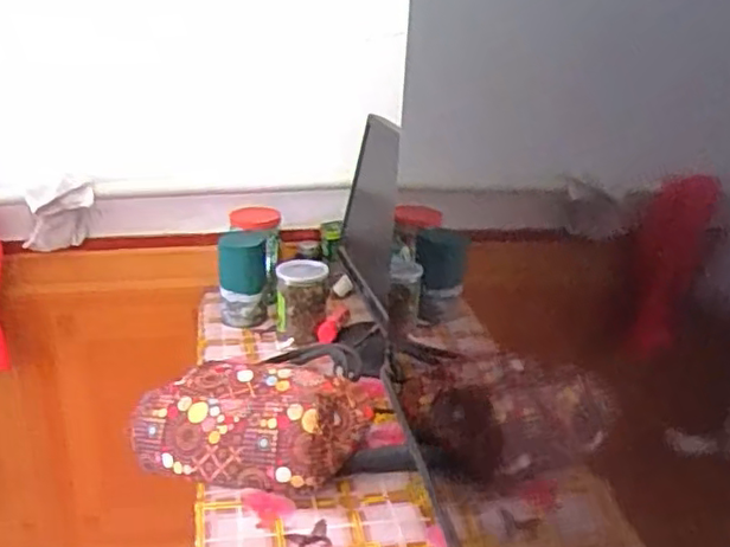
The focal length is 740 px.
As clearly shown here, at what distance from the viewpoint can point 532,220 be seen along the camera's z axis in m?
1.584

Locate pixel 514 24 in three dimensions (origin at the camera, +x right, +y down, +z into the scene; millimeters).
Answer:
(229, -382, 1142)

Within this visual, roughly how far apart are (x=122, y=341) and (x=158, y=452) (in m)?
0.615

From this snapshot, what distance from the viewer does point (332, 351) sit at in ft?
3.844

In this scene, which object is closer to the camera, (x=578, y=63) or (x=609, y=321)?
(x=578, y=63)

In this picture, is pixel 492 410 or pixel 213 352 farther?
pixel 213 352

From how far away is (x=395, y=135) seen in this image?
52.52 inches

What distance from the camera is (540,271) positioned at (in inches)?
65.31

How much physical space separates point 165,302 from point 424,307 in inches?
20.10

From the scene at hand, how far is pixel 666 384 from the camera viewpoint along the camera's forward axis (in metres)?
1.773

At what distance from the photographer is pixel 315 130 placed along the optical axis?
1.306m

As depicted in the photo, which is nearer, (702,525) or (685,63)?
(685,63)

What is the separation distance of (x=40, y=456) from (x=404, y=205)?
0.949 meters

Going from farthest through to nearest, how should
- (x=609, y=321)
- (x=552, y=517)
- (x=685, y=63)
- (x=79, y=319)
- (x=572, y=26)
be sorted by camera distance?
(x=609, y=321) → (x=79, y=319) → (x=685, y=63) → (x=572, y=26) → (x=552, y=517)

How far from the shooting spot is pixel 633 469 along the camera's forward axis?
6.080 ft

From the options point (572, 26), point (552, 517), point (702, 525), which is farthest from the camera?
point (702, 525)

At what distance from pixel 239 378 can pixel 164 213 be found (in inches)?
19.79

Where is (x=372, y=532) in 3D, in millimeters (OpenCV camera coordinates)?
(9, 296, 843)

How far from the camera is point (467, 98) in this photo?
130.1 cm

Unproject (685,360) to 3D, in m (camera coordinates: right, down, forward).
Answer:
(0.739, 0.201, 1.746)

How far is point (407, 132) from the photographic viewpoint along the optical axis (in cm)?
133.4

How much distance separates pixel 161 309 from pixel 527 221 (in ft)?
2.576

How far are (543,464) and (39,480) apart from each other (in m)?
1.141
